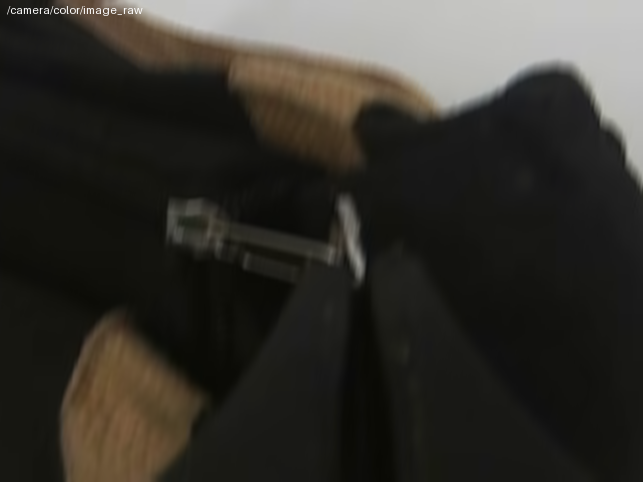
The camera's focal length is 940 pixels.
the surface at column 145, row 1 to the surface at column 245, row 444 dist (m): 0.36
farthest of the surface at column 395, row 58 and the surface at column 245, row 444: surface at column 395, row 58
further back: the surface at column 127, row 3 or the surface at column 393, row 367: surface at column 127, row 3
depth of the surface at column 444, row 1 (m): 0.36
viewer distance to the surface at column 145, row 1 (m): 0.41
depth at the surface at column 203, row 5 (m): 0.40
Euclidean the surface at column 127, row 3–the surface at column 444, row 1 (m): 0.14
